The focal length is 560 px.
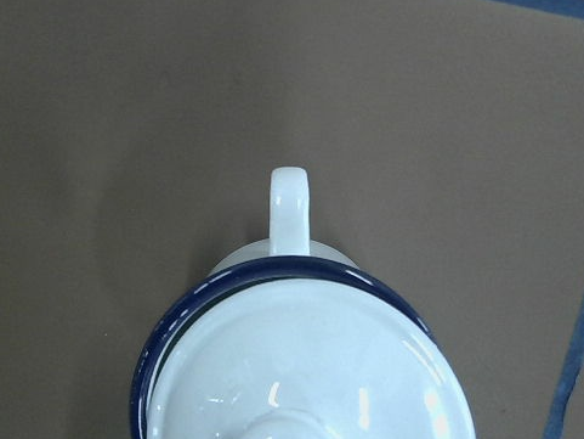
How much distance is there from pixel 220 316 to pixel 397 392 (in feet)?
0.18

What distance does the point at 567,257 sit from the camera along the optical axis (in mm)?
289

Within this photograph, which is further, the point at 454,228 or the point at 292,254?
the point at 454,228

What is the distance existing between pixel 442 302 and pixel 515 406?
68mm

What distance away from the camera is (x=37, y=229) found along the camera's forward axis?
0.28 meters

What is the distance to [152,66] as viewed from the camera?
272 mm

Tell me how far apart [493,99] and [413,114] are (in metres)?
0.04

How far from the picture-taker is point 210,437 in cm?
16.2

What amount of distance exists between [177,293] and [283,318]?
13.1 cm

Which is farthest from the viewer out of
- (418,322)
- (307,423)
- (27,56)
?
(27,56)

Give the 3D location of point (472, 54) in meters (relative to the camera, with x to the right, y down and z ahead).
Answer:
(0.087, -0.079, 0.276)

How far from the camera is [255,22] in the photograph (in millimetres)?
272

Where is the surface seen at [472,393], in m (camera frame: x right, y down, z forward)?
(0.093, 0.089, 0.295)

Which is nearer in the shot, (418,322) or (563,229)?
(418,322)

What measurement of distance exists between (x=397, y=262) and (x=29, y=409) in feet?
0.67

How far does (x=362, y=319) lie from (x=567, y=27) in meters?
0.20

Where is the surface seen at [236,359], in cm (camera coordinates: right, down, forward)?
(-1.6, 4.1, 16.3)

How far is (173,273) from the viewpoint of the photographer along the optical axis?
0.927 ft

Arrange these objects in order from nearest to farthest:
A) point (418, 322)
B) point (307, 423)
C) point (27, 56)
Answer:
point (307, 423) → point (418, 322) → point (27, 56)

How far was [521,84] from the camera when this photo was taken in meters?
0.28

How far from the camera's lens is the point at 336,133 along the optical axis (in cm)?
27.8

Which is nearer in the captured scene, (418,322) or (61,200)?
(418,322)

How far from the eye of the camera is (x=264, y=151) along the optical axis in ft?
0.91
